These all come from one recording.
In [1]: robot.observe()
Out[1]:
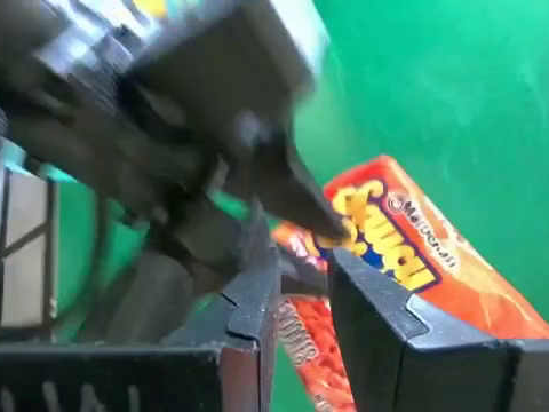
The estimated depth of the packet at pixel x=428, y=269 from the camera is 178 mm.
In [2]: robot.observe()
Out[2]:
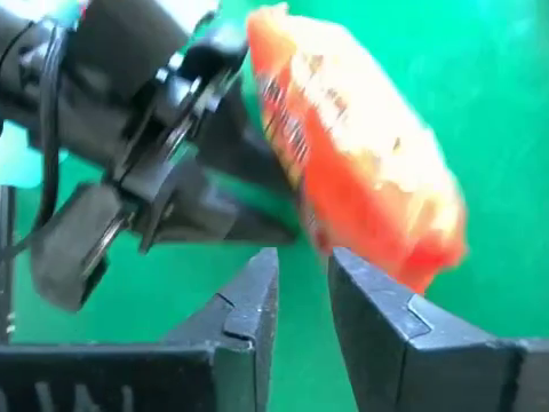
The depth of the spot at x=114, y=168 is 163 mm.
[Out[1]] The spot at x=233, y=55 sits 105 mm from the camera.
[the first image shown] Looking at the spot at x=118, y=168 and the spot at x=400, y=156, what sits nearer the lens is the spot at x=118, y=168.
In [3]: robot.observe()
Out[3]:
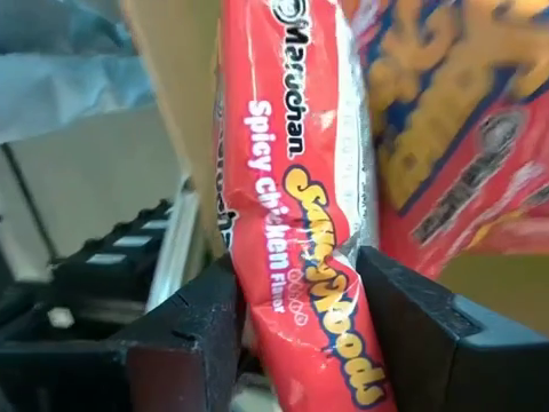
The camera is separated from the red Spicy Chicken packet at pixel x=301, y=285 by 79 mm.
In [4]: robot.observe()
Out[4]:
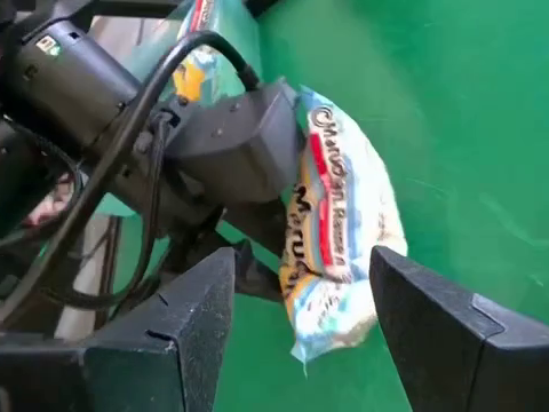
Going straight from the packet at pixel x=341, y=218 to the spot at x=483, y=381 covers 105 mm.
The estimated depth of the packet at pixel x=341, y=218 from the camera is 163 mm.
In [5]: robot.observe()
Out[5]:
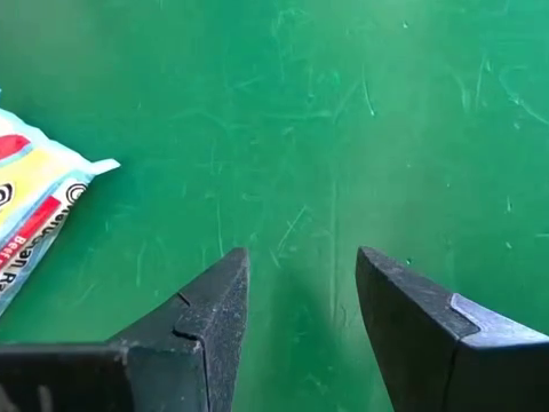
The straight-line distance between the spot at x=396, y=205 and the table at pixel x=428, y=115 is 35 mm.
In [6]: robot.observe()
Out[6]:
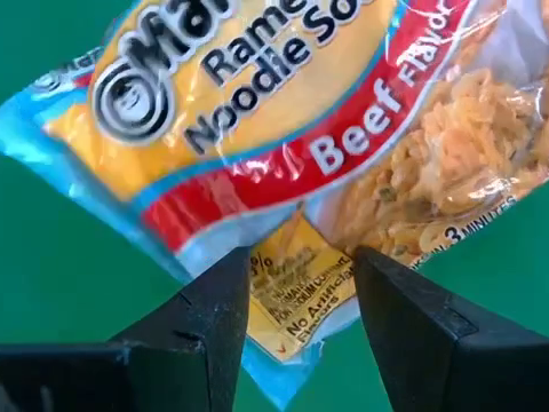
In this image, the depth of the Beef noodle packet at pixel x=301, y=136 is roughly 105 mm.
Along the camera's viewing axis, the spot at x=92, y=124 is 111 mm out.
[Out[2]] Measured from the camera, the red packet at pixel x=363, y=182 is 123 mm away.
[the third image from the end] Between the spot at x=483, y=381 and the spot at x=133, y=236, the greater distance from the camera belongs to the spot at x=133, y=236.
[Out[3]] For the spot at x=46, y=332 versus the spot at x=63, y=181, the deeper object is the spot at x=63, y=181.
